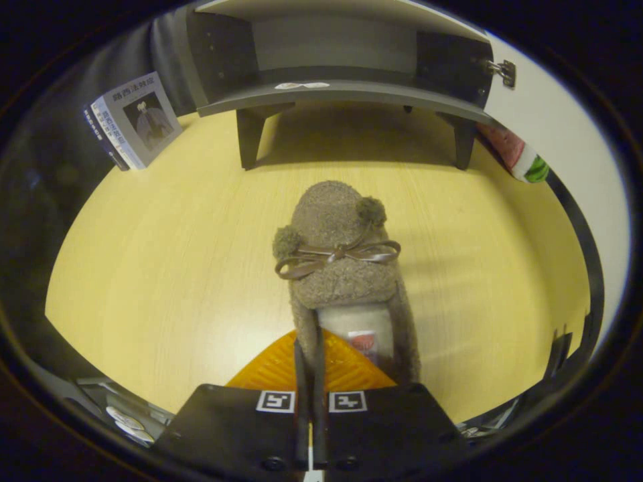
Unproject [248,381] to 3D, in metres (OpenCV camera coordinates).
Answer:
(-0.034, 0.077, 0.080)

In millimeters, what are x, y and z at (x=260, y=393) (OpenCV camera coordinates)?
(-24, 71, 66)

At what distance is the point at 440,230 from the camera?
0.723 ft

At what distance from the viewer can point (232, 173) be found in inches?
11.10

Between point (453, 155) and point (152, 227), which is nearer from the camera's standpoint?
point (152, 227)

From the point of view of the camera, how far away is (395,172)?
0.273 metres

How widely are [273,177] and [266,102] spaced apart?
118mm

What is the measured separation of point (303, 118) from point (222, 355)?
17.35 inches

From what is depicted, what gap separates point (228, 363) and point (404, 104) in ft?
1.124

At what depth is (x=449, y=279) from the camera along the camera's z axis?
18.9 cm

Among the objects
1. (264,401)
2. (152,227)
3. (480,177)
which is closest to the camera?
(264,401)

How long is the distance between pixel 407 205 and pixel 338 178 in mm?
93

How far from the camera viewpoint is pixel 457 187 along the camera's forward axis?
260 millimetres

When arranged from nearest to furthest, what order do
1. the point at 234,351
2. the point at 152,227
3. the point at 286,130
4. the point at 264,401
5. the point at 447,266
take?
1. the point at 264,401
2. the point at 234,351
3. the point at 447,266
4. the point at 152,227
5. the point at 286,130

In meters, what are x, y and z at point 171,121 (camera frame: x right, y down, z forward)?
(-0.356, -0.337, 0.355)

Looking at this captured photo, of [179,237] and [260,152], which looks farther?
[260,152]

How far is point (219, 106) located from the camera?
16.5 centimetres

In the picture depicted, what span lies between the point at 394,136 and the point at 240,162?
263mm

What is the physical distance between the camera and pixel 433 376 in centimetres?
14.0

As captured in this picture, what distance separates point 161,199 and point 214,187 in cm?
9.7

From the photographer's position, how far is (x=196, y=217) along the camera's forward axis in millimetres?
240

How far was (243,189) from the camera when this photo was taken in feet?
0.861

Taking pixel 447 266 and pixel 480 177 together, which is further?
pixel 480 177
